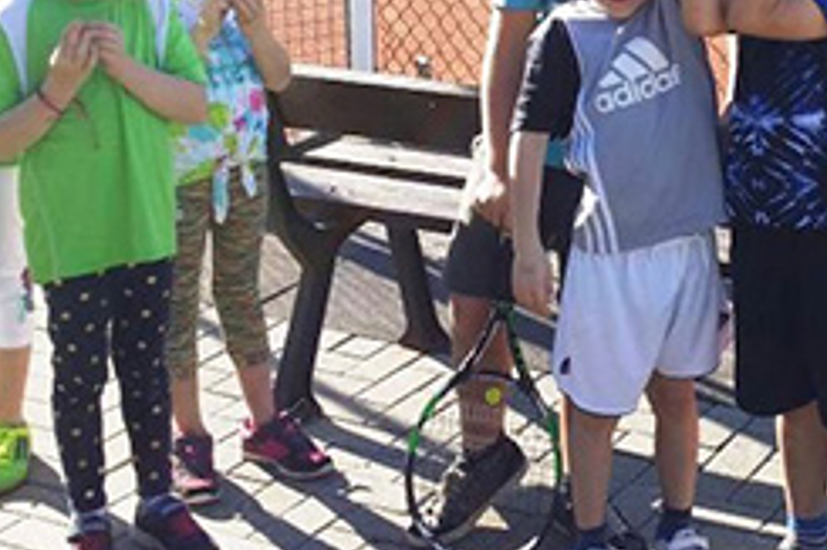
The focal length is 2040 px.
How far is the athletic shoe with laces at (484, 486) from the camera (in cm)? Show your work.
Endpoints: (516, 442), (431, 531)
Actual span ≈ 26.2 cm
Span in pixels = √((516 − 431)² + (531 − 442)²) = 123 px
Distance = focal length × actual span ÷ span in pixels = 2040 × 26.2 ÷ 123 = 434.5 cm
